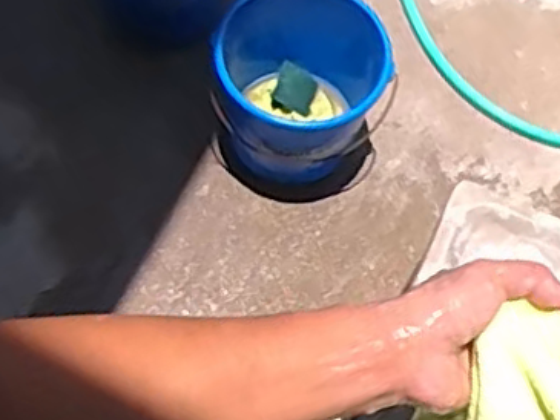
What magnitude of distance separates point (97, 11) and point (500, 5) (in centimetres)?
75.5

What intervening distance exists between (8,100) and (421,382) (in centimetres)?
128.7

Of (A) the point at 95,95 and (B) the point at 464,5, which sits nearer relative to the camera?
(A) the point at 95,95

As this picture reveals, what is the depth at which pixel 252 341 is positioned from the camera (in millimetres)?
418

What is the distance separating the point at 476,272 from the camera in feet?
1.449

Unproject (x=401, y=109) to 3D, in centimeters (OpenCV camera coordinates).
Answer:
(21.7, -17.9, 161.0)

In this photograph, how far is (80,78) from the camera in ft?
5.121

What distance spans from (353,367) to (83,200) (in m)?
1.196

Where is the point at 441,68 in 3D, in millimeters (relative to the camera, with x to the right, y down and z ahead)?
(296, -261, 1660)

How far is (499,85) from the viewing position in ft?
5.396

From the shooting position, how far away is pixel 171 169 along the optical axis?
1537 mm

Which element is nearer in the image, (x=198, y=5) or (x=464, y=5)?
(x=198, y=5)

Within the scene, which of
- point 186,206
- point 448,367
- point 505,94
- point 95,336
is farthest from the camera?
point 505,94

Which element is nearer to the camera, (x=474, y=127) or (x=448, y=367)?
(x=448, y=367)

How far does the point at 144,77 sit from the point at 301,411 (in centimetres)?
118.2

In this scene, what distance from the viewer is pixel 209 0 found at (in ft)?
4.848

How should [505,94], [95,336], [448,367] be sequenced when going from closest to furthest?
[95,336] < [448,367] < [505,94]

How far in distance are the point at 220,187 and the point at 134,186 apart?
0.533 ft

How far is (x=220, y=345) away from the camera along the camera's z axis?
0.411m

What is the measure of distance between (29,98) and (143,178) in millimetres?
245

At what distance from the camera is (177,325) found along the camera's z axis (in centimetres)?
41.3

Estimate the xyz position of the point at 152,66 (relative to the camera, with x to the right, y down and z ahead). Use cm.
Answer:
(-21.5, -24.1, 152.7)

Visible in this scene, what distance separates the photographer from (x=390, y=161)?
1.548m
